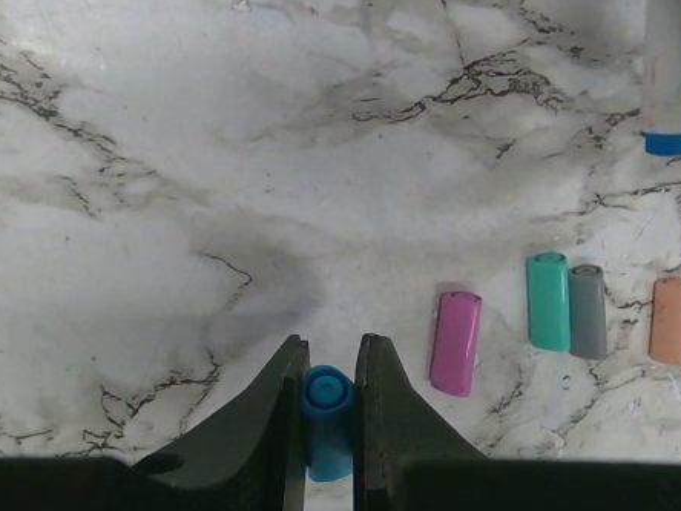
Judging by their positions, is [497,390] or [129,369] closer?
[129,369]

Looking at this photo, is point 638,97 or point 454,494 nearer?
point 454,494

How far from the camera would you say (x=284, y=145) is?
0.515 feet

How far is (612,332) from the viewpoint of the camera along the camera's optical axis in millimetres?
210

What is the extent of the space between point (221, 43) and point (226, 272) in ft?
0.186

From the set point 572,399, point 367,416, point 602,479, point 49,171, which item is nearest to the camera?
point 602,479

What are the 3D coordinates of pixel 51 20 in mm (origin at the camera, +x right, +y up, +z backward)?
(-63, 51, -135)

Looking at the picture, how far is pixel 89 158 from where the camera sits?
143mm

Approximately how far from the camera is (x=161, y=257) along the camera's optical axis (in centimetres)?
15.4

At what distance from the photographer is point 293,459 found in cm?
10.0

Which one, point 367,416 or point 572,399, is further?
point 572,399

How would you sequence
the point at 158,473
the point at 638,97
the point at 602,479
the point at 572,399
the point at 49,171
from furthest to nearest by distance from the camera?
the point at 572,399 > the point at 638,97 > the point at 49,171 > the point at 158,473 > the point at 602,479

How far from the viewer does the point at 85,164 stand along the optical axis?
143 millimetres

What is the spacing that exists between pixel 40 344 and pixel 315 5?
4.24 inches

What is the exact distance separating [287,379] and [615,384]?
156 mm

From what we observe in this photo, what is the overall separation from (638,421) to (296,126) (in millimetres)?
174

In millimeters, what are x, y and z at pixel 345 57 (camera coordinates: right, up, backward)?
(2, 51, -157)

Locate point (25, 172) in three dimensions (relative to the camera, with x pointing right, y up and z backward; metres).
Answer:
(-0.072, 0.019, -0.140)

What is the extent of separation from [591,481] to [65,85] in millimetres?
140

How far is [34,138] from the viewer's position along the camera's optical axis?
139 mm

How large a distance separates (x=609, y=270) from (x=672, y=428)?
82mm

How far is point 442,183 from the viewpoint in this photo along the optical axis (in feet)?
0.571

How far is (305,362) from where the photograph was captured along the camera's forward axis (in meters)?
0.133
